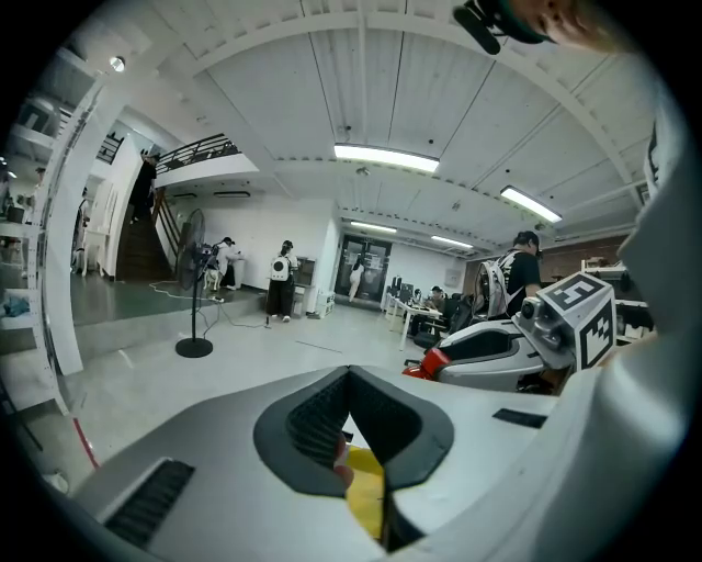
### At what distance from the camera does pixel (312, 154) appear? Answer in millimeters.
Somewhere near 2269 millimeters.

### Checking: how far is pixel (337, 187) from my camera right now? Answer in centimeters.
Looks like 322.5 centimeters.

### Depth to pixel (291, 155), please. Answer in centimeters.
Close to 231.8 centimeters.

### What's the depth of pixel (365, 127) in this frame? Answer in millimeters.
It's roughly 1387 millimeters from the lens.

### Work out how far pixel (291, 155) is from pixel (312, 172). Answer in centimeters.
approx 47.7 centimeters

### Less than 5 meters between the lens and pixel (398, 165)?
Yes.

